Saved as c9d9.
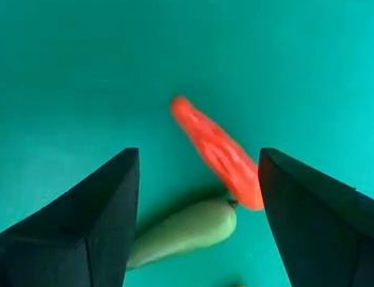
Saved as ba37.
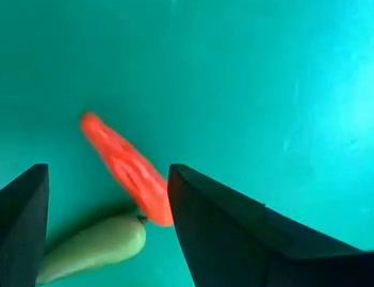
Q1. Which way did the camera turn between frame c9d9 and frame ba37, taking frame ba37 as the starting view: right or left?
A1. left

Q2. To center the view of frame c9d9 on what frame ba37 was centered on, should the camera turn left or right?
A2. right

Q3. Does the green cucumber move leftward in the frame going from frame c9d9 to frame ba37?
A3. yes

